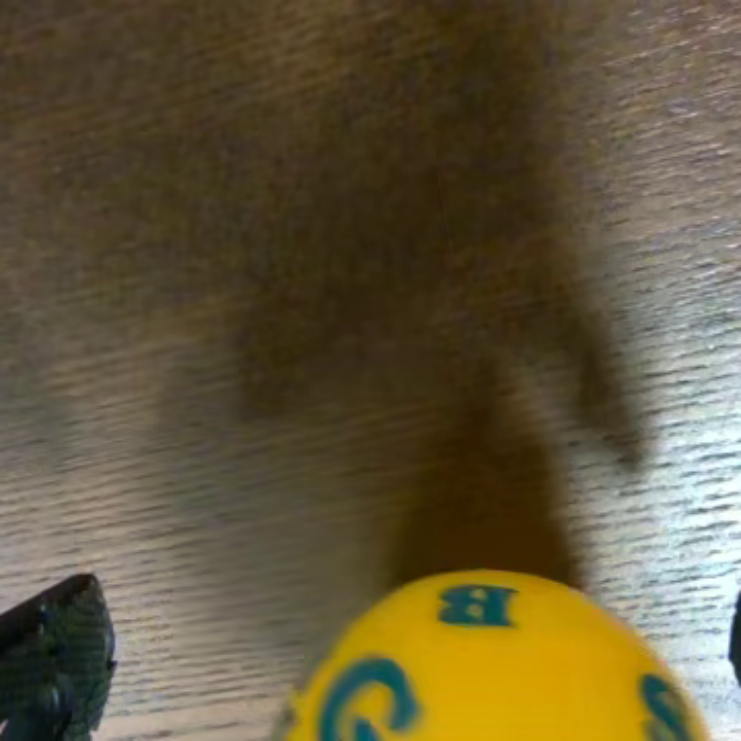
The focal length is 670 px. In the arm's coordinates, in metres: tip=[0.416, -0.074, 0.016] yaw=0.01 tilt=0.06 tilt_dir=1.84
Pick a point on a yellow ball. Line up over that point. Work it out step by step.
Yellow ball: pixel (488, 657)
Where the gripper would land: (432, 514)
Offset right in the image ~ 0.008 m
Offset up in the image ~ 0.009 m, after correcting for the viewing angle (in raw pixels, the point is below the landing spot)
Image right, in the arm's axes = (cos(yaw), sin(yaw)) = (cos(0.01), sin(0.01)) = (1.000, 0.010)
Image up, in the arm's axes = (-sin(yaw), cos(yaw)) = (-0.010, 1.000)
Move = offset right * image right + offset up * image up = 0.008 * (1.000, 0.010) + 0.009 * (-0.010, 1.000) = (0.008, 0.009) m
Goal = tip + move = (0.416, -0.074) + (0.008, 0.009) = (0.424, -0.065) m
Length of the move = sqrt(0.008**2 + 0.009**2) = 0.012 m
Lined up to begin with (within 0.02 m)? 0.012 < 0.02, so yes
